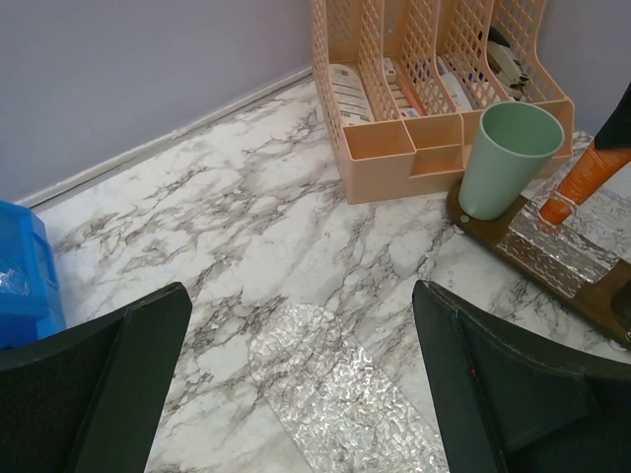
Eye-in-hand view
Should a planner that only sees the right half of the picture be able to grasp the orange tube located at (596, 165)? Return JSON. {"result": "yes"}
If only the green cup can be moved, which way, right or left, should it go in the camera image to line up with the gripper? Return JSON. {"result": "left"}
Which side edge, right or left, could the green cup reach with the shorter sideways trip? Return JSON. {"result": "right"}
